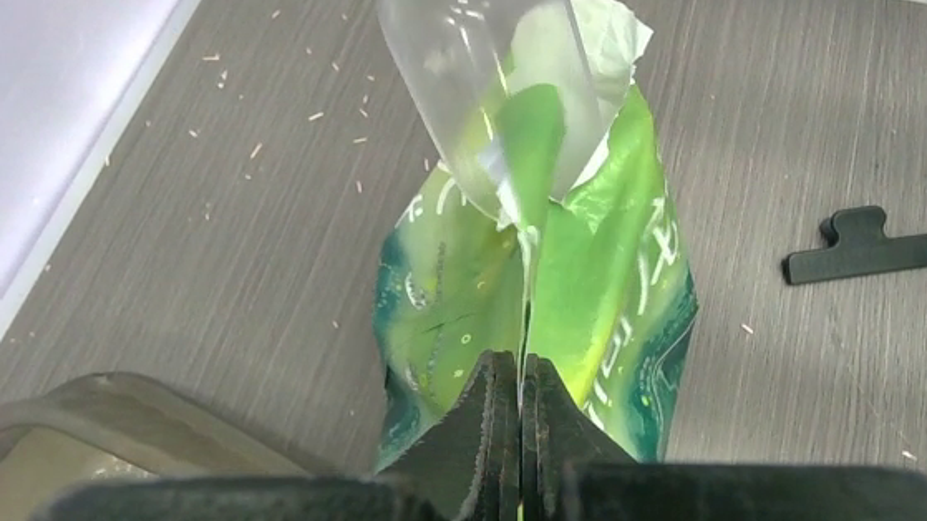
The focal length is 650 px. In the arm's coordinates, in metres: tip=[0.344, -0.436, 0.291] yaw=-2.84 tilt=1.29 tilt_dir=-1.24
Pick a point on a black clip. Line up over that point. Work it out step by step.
Black clip: pixel (859, 251)
Spot straight below the gripper: (565, 495)
Gap right in the image ~ 0.198 m
Gap up in the image ~ 0.148 m
Image right, in the arm's axes = (cos(yaw), sin(yaw)) = (cos(-2.84), sin(-2.84)) = (-0.955, -0.297)
Image up, in the arm's axes = (-sin(yaw), cos(yaw)) = (0.297, -0.955)
Move = gap right * image right + gap up * image up = 0.198 * (-0.955, -0.297) + 0.148 * (0.297, -0.955) = (-0.145, -0.200) m
Target = tip + move = (0.344, -0.436) + (-0.145, -0.200) = (0.199, -0.636) m
Length of the move = sqrt((-0.145)**2 + (-0.200)**2) = 0.247 m
Lined up to begin with (within 0.02 m)? 0.247 >= 0.02, so no
